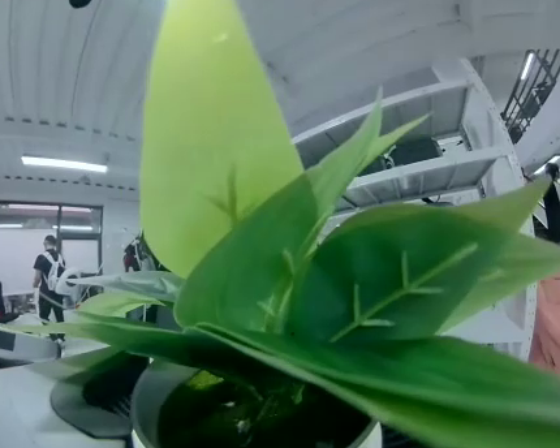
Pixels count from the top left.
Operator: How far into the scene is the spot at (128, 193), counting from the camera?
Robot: Somewhere near 360.2 cm.
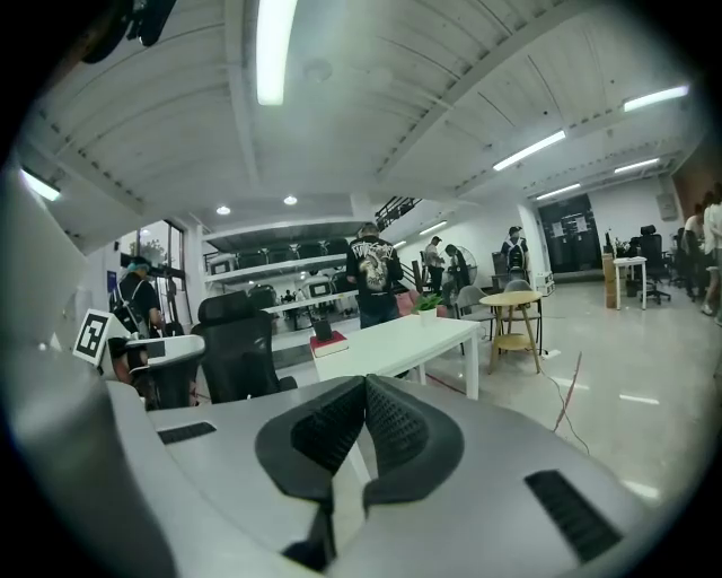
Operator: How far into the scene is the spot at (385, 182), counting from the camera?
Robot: Somewhere near 262.4 cm.
